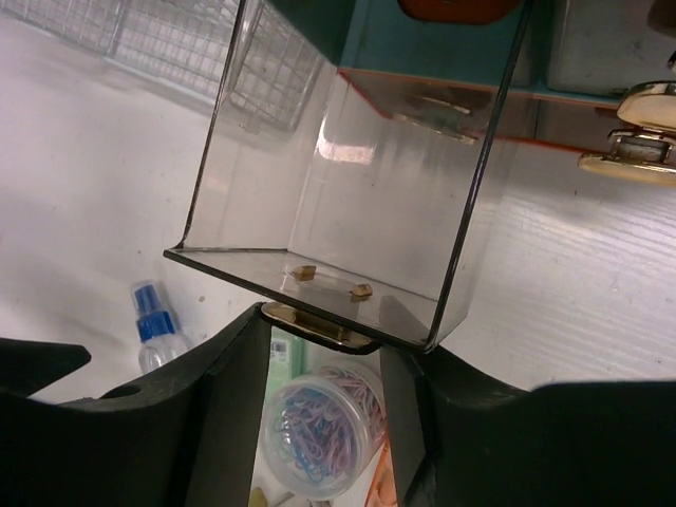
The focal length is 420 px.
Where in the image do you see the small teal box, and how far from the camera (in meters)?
(423, 43), 0.154 meters

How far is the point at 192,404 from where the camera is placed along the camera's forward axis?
0.209 feet

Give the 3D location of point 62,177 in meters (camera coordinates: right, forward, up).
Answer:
(-0.241, 0.358, 0.068)

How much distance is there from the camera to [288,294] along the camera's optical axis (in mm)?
116

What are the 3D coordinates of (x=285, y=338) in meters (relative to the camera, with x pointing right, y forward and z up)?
(-0.033, 0.253, -0.050)

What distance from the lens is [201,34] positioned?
0.297m

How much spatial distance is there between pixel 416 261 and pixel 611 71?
0.454ft

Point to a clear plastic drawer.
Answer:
[349,190]

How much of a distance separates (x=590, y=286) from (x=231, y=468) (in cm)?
19.3

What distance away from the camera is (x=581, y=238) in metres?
0.203

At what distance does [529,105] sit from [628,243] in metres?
0.093

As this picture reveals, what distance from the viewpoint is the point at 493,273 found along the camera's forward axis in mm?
220

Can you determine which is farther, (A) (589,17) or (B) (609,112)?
(B) (609,112)

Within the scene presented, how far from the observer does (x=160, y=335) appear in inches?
11.24

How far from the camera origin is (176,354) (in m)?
0.286

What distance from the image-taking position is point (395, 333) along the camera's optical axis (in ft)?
0.334

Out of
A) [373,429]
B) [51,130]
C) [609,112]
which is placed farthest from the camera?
[51,130]

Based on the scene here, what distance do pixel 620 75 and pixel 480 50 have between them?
1.93 inches

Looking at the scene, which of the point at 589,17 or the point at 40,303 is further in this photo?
the point at 40,303
